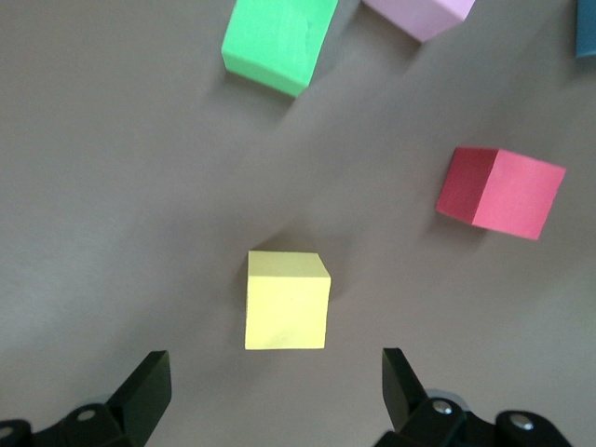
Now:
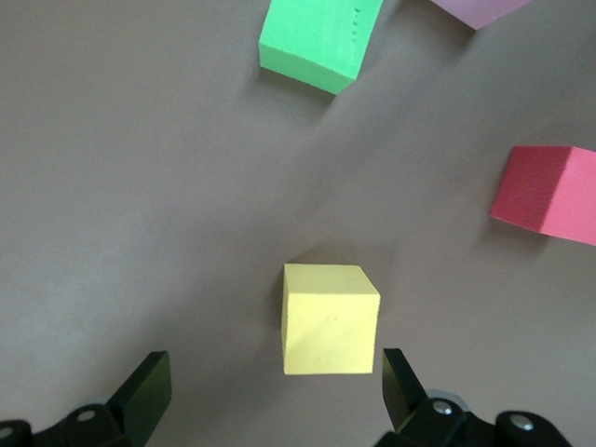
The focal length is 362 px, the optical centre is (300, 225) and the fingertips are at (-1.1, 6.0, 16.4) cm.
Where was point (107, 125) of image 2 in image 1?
[82, 120]
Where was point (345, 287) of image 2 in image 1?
[301, 271]
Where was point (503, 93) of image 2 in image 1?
[446, 100]
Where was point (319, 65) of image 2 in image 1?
[277, 72]
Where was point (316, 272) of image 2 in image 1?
[276, 258]
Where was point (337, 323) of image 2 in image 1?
[293, 303]
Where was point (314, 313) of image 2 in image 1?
[272, 294]
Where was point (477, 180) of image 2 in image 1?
[423, 177]
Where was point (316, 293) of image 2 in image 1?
[274, 276]
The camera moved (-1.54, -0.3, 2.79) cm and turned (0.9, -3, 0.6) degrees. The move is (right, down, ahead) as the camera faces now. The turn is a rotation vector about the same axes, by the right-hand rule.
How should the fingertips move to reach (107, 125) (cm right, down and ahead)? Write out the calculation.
Match in image 1: (82, 120)
Lens distortion: small
Without the rotation = (82, 120) rotated by (-0.9, 3, -0.6) degrees = (107, 131)
Parallax in y = 131 - 125 = 6 px, too small to triangulate
Depth by eye ≈ 25.9 cm
Right of the camera = (x - centre x) · depth / focal length = (107 - 300) · 25.9 / 362 = -13.8 cm
Down from the camera = (y - centre y) · depth / focal length = (125 - 225) · 25.9 / 362 = -7.2 cm
Offset = (right, down, depth) - fingertips = (-13.8, -7.2, 25.9) - (-1.1, 6.0, 16.4) = (-12.7, -13.2, 9.5) cm
If I closed now, would that point be between the fingertips? no
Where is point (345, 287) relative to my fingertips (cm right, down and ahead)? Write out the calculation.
Match in image 1: (301, 271)
Lens distortion: small
Without the rotation = (301, 271) rotated by (-0.9, 3, -0.6) degrees = (321, 277)
Parallax in x = 321 - 345 = -24 px
Pixels from centre = 321 - 300 = 21 px
Depth = (focal length · move right - pixels from centre · move ahead) / parallax = (362 · (-1.54) - 21 · 2.79) / (-24) = (-557.48 - 58.59) / (-24) = -616.07 / (-24) = 25.7 cm
Right of the camera = (x - centre x) · depth / focal length = (345 - 300) · 25.7 / 362 = 3.2 cm
Down from the camera = (y - centre y) · depth / focal length = (287 - 225) · 25.7 / 362 = 4.4 cm
Offset = (right, down, depth) - fingertips = (3.2, 4.4, 25.7) - (-1.1, 6.0, 16.4) = (4.3, -1.6, 9.3) cm
If I closed now, would that point be between the fingertips? no
